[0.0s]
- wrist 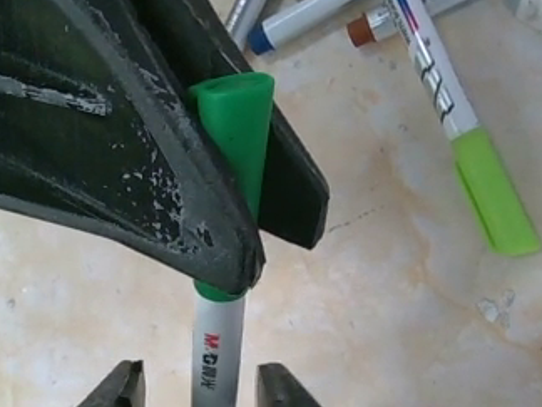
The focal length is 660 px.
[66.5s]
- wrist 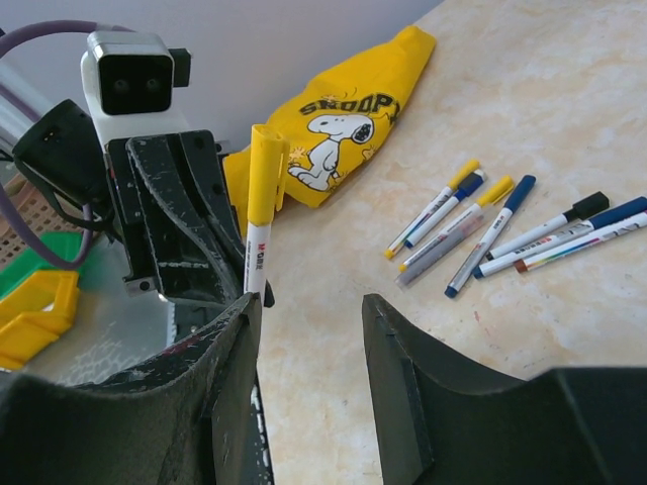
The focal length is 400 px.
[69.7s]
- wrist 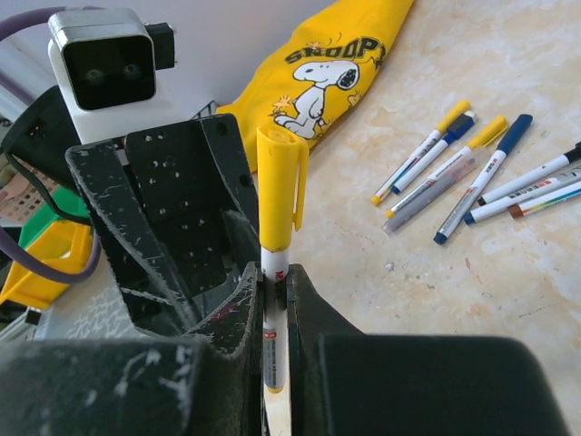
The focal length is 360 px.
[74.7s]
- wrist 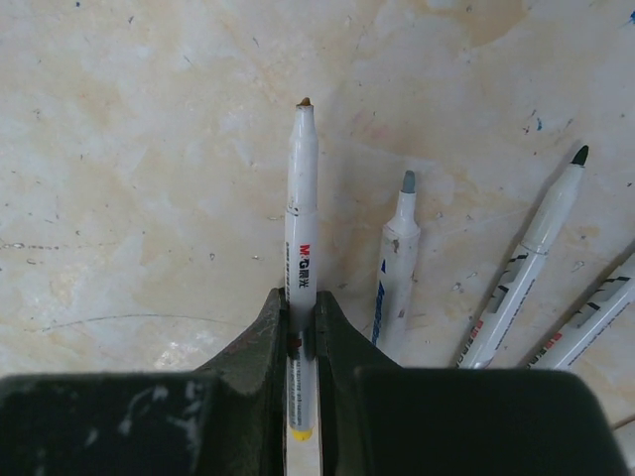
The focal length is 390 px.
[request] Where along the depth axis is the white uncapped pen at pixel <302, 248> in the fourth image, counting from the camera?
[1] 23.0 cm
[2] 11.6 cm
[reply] 2
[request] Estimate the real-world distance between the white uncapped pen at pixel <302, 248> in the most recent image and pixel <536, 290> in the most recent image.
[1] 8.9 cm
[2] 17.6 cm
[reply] 1
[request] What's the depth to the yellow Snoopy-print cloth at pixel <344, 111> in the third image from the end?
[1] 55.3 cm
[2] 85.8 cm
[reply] 1
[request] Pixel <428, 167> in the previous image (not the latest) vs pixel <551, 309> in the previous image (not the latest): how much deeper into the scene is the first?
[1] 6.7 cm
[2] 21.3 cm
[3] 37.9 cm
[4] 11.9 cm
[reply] 4
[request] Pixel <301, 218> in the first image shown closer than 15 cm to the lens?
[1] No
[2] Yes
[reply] 2
